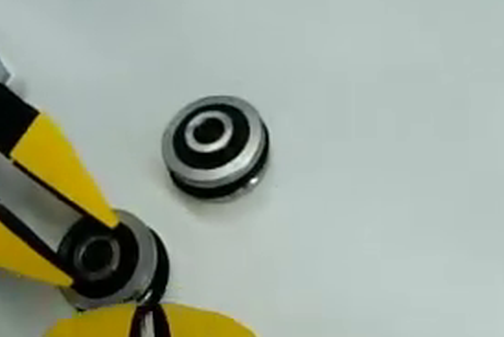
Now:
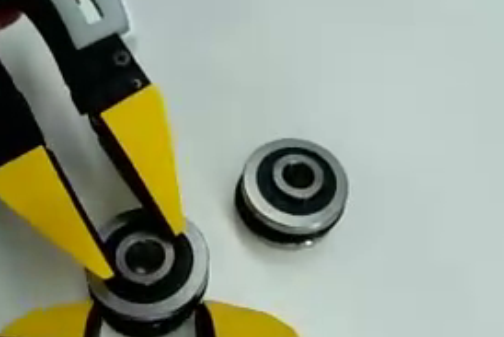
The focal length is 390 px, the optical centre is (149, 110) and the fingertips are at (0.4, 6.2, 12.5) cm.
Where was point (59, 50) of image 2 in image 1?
out of view
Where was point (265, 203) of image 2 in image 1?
[188, 168]
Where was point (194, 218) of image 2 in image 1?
[126, 206]
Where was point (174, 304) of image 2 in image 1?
[133, 286]
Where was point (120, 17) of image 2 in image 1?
out of view
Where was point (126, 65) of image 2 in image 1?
[15, 106]
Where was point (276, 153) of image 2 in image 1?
[186, 119]
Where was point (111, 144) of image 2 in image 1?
[32, 175]
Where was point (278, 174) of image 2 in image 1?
[190, 137]
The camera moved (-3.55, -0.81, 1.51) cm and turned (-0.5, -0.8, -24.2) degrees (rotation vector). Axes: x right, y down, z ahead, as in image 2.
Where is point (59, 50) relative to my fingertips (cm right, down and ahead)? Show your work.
Same point in image 1: out of view, so can't triangulate
Depth by eye ≈ 13.7 cm
Right of the camera = (x − centre x) × depth / focal length = (59 − 149) × 13.7 / 390 = -3.2 cm
Down from the camera = (y − centre y) × depth / focal length = (50 − 110) × 13.7 / 390 = -2.1 cm
From the fingertips = (right, down, depth) − fingertips = (-3.2, -2.1, 13.7) − (0.4, 6.2, 12.5) = (-3.6, -8.3, 1.2) cm
If I closed now, would that point be between the fingertips? no
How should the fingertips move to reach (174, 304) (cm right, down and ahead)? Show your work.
Same point in image 1: (133, 286)
Lens distortion: too large to triangulate
Depth by eye ≈ 11.3 cm
Right of the camera ≈ 0.8 cm
Down from the camera ≈ 6.2 cm
From the fingertips = (right, down, depth) − fingertips = (0.8, 6.2, 11.3) − (0.4, 6.2, 12.5) = (0.4, 0.0, -1.2) cm
If I closed now, would that point be between the fingertips? yes
